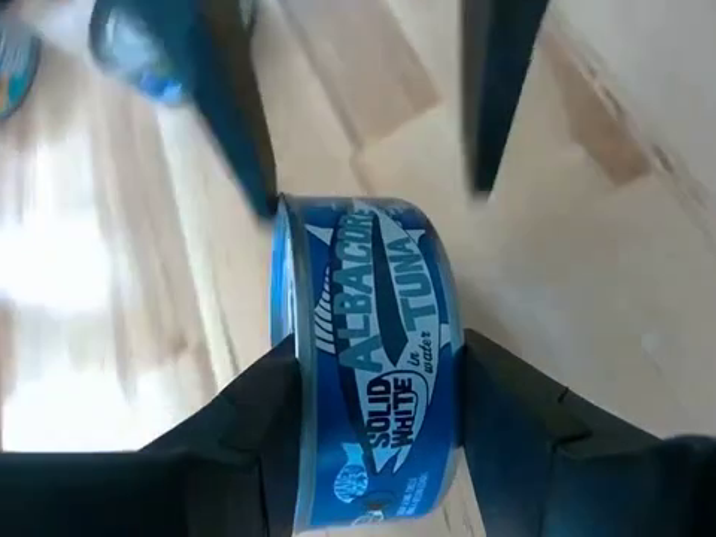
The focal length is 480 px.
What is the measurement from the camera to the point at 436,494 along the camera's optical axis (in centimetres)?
9.7

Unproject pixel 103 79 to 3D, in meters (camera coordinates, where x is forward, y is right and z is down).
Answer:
(0.293, -0.158, -0.118)

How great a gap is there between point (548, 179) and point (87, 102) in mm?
277

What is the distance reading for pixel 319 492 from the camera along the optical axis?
0.089 metres

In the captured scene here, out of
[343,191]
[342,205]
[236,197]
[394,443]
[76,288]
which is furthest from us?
[76,288]

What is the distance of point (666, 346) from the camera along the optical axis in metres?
0.138

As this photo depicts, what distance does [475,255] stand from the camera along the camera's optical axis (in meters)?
0.168

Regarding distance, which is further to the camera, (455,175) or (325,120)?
(325,120)

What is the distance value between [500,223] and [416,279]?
3.17 inches

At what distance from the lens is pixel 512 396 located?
7.4cm

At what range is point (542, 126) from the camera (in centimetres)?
16.9

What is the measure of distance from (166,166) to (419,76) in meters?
0.137

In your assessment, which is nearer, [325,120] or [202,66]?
[202,66]

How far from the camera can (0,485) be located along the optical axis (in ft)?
0.110

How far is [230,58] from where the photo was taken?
10.0 cm

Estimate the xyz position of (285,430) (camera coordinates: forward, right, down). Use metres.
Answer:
(0.070, -0.011, 0.024)

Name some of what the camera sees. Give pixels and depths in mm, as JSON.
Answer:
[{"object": "tin", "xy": [367, 358], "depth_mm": 89}]

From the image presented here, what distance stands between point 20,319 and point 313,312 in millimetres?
261
